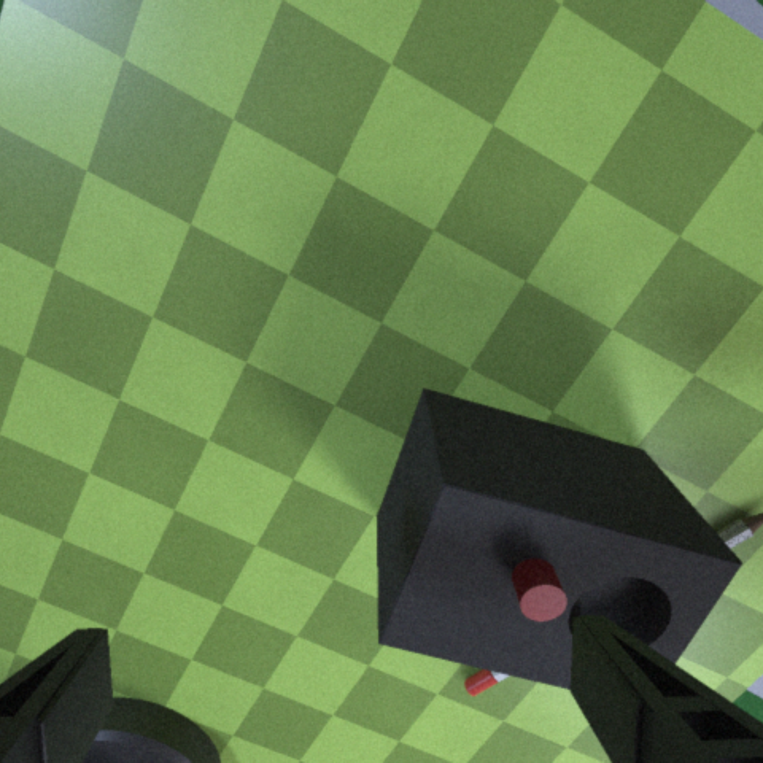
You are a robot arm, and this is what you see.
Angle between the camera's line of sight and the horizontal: 68 degrees
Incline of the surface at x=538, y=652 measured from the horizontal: 0 degrees
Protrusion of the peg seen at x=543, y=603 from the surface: 0.01 m
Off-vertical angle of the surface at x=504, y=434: 0 degrees
